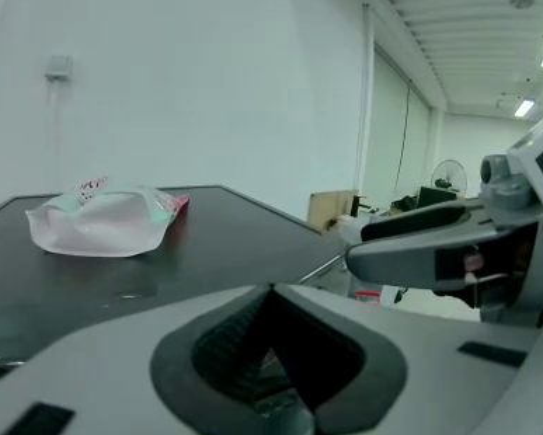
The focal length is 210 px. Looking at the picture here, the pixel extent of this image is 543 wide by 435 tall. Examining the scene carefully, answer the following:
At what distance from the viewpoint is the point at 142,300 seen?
0.17 m

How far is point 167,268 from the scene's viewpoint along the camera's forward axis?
224 mm

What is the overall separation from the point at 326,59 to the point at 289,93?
0.45 m

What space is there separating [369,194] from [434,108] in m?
3.30

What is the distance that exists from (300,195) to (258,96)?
0.67 metres

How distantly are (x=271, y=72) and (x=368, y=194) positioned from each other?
1.92 meters

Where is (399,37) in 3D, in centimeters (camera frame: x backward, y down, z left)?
(-163.5, -195.6, -148.7)

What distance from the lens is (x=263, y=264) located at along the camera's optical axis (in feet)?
0.84

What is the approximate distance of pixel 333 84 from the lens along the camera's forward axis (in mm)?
1246

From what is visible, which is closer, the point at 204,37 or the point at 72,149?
the point at 72,149

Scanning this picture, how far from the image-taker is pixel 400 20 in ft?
4.92

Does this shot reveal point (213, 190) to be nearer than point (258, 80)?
Yes

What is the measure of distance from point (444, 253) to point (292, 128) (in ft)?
3.81

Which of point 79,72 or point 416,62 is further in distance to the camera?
point 416,62

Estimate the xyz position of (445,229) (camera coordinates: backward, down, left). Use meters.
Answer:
(-0.107, 0.011, -0.102)

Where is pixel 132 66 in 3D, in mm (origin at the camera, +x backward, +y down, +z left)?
(-557, -533, 514)

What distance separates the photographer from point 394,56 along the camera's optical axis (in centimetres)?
197.0

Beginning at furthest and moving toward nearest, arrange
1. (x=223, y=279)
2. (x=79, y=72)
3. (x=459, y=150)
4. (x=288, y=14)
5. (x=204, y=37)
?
(x=459, y=150)
(x=288, y=14)
(x=204, y=37)
(x=79, y=72)
(x=223, y=279)

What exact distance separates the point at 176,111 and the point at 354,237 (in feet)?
4.37

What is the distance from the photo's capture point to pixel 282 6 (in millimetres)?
807

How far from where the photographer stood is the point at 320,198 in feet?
4.84

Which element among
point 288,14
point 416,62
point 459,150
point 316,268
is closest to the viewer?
point 316,268

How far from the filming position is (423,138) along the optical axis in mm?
3517
